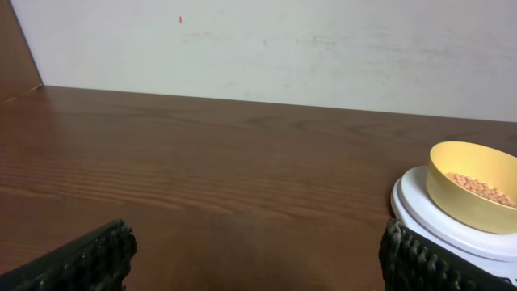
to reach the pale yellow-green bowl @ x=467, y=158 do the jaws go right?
yes
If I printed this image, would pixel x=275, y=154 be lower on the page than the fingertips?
No.
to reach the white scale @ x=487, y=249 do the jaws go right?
yes
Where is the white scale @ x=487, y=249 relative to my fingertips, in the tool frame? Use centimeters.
The fingertips will meet the white scale @ x=487, y=249 after a gripper-frame move of 22.1 centimetres right, 13.0 centimetres down and 11.3 centimetres forward.
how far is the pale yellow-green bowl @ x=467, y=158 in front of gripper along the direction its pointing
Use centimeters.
21.7 centimetres from the fingertips.
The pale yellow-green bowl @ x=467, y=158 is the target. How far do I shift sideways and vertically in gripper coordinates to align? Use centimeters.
The gripper should go 26.0 centimetres right and 8.7 centimetres down.
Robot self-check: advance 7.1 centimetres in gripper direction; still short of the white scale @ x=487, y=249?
yes
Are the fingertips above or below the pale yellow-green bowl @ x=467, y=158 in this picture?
The fingertips appear below the pale yellow-green bowl @ x=467, y=158 in the picture.
